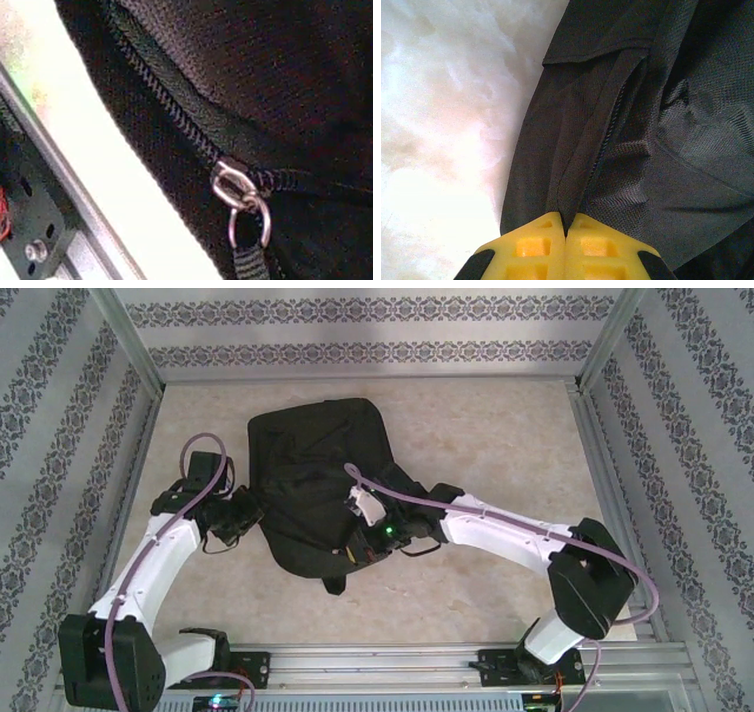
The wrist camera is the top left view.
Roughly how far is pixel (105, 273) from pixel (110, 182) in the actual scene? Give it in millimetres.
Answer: 53 mm.
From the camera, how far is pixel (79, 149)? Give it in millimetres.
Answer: 328 mm.
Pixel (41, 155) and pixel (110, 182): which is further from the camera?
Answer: Pixel (41, 155).
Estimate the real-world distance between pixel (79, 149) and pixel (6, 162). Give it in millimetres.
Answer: 67 mm.
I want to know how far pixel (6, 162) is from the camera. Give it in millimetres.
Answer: 368 mm.
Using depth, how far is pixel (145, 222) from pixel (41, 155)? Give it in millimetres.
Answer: 102 mm.
